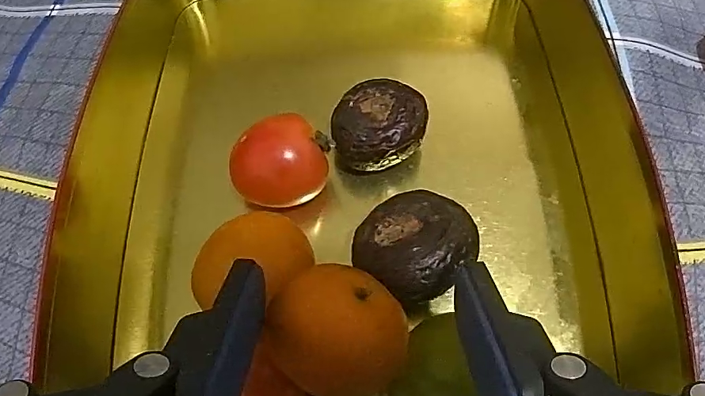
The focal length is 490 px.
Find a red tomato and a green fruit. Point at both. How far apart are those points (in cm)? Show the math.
Red tomato: pixel (278, 160), depth: about 15.6 cm
Green fruit: pixel (435, 370), depth: about 12.7 cm
Difference in the image plane: about 7.6 cm
Depth difference = 15.6 - 12.7 = 2.9 cm
Distance = sqrt(difference in the image plane^2 + depth difference^2) = sqrt(7.6^2 + 2.9^2) = 8.1 cm
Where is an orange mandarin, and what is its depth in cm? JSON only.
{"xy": [336, 332], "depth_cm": 10.9}
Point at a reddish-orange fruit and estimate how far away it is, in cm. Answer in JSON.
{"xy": [268, 390], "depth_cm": 11.7}
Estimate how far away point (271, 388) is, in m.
0.12
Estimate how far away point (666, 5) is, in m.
0.23
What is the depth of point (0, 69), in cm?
22.0
